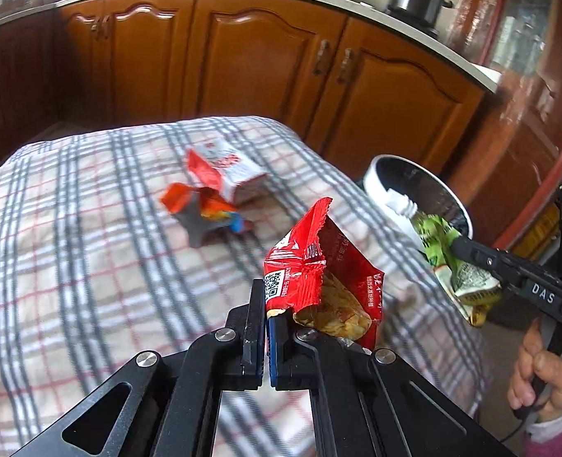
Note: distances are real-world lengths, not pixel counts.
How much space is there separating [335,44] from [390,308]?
665 millimetres

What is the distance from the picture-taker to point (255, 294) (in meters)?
0.102

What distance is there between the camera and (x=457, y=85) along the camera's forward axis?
20.08 inches

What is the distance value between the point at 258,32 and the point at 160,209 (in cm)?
64.3

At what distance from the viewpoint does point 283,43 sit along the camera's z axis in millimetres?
582

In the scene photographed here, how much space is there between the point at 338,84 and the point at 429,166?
1.276 feet

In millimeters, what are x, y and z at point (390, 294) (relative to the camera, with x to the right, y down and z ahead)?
(110, 66, 232)

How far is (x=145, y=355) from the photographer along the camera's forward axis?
0.064 meters

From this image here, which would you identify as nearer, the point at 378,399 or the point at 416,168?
the point at 378,399

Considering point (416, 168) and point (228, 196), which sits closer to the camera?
point (228, 196)

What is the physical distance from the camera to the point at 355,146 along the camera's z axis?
0.750 meters

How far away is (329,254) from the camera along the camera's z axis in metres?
0.123

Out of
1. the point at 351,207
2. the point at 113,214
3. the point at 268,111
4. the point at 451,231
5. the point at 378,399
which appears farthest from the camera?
the point at 268,111

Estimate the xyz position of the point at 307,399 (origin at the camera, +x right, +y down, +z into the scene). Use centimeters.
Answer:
(2.1, 12.0, 15.0)

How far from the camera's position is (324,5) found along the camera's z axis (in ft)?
1.557

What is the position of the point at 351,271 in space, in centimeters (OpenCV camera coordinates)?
(3.7, 2.2, 12.8)

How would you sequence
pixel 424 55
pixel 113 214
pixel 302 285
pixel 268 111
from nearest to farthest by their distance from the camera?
pixel 302 285 → pixel 113 214 → pixel 424 55 → pixel 268 111

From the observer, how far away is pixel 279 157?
1.101ft

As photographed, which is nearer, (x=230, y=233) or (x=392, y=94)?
(x=230, y=233)

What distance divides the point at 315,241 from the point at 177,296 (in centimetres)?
12.7

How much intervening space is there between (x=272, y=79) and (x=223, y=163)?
0.554 meters

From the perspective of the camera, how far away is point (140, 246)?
0.198m

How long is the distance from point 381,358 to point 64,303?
211 millimetres
